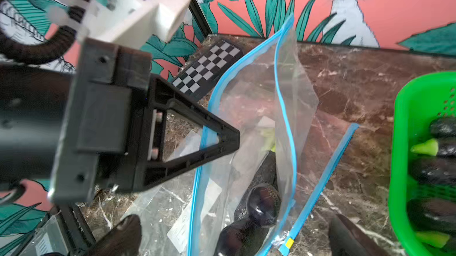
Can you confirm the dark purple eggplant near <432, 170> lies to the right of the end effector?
yes
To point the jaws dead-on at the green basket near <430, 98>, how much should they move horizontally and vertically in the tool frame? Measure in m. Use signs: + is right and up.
[0.308, -0.030]
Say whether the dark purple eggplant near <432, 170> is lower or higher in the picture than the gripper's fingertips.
higher
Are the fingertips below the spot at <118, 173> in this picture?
yes
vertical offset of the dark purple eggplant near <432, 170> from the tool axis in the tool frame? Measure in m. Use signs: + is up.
-0.106
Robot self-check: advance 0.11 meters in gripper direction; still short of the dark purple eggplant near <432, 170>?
yes
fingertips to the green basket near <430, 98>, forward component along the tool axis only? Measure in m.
0.223
